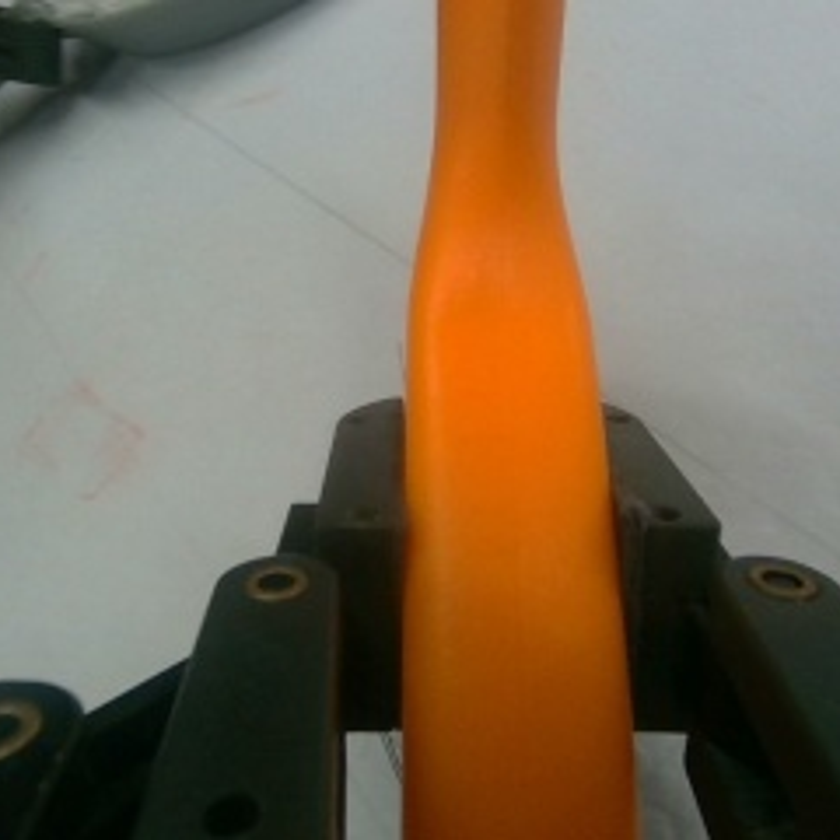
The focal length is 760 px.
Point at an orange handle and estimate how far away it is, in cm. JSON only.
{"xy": [516, 719], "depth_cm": 7.0}
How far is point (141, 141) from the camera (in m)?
0.296
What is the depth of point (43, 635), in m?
0.194
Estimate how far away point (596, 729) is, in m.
0.071
